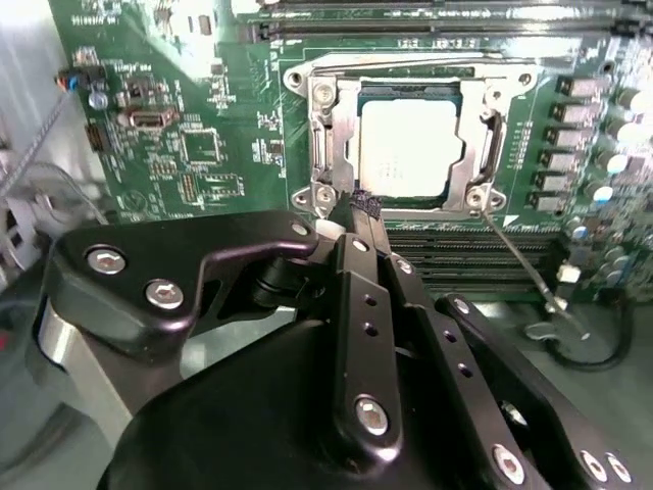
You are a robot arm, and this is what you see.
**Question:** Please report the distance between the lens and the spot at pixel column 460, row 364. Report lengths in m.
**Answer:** 0.086 m

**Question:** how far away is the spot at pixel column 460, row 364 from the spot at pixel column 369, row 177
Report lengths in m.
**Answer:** 0.111 m

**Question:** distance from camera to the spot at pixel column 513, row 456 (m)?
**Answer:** 0.067 m

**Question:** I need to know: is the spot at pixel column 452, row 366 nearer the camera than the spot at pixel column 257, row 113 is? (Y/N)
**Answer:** Y

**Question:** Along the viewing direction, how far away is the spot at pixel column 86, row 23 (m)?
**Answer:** 0.161 m

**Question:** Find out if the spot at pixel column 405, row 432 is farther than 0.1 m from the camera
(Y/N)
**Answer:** N

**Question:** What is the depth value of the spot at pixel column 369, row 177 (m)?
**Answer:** 0.182 m

